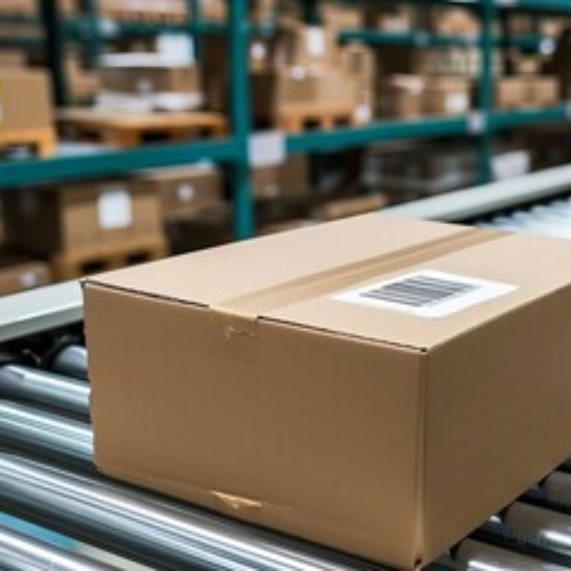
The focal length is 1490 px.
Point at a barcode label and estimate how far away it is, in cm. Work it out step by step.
Position in the image: (427, 293)
Opposite edges: (334, 296), (515, 289)
Size in pixels = sqrt((515 - 334)^2 + (296 - 289)^2) = 181 px
True size ≈ 14.9 cm
Distance = focal length * true size / size in pixels = 1490 * 14.9 / 181 = 122.7 cm
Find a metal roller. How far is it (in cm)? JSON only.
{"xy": [79, 443], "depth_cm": 131.1}
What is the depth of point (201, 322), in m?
1.176
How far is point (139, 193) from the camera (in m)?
3.247
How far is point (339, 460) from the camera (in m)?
1.140
